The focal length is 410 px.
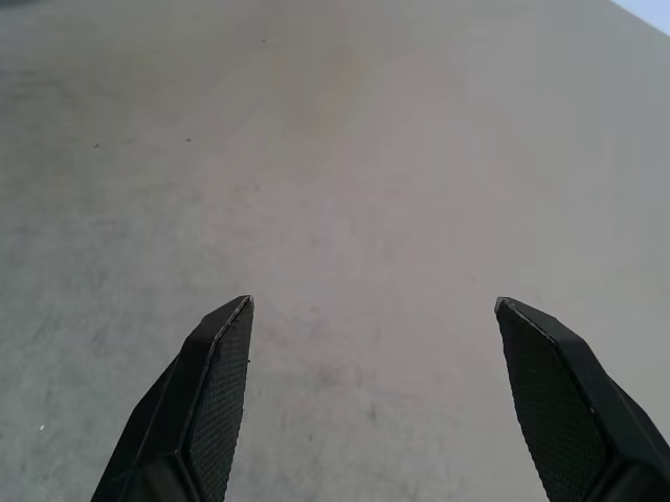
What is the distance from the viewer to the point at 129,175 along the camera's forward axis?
20.6 centimetres

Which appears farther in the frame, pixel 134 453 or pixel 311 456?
pixel 311 456

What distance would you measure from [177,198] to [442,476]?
16.6 centimetres

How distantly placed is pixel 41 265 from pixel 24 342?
34mm

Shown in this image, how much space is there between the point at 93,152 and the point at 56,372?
0.115 meters

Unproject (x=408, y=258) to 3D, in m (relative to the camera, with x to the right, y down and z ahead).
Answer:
(0.039, 0.005, 0.203)

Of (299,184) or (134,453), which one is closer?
(134,453)

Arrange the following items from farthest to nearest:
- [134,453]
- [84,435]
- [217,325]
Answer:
[84,435]
[217,325]
[134,453]

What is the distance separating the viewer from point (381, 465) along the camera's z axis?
0.142m

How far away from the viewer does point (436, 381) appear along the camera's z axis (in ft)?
0.541

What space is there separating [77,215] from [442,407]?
0.586 ft

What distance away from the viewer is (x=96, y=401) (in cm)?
14.6

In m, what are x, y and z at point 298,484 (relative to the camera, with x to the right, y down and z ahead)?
(-0.011, 0.080, 0.138)

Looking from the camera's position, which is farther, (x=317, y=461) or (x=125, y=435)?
(x=317, y=461)

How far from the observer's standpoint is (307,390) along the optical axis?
0.157 m

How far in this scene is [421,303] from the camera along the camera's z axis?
7.41 inches

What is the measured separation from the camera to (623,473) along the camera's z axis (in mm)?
60

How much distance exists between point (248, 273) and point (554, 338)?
132 mm

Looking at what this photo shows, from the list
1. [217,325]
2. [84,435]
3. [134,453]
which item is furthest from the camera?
[84,435]

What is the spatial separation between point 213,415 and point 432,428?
106 millimetres

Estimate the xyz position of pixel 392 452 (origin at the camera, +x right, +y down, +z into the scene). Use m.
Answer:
(0.022, 0.072, 0.145)

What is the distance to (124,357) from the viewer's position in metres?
0.156

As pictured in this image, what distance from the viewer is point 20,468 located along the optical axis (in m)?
0.133
